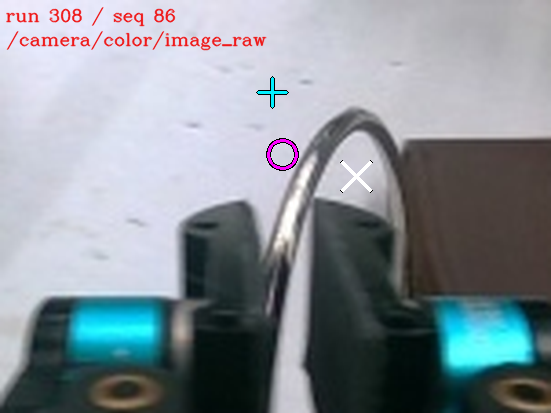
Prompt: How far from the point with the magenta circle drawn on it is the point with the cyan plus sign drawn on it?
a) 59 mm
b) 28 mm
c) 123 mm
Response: b

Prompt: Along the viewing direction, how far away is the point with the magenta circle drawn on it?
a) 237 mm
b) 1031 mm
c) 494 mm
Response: a

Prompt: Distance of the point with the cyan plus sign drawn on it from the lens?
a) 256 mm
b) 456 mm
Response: a

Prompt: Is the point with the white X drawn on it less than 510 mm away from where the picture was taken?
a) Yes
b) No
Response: a

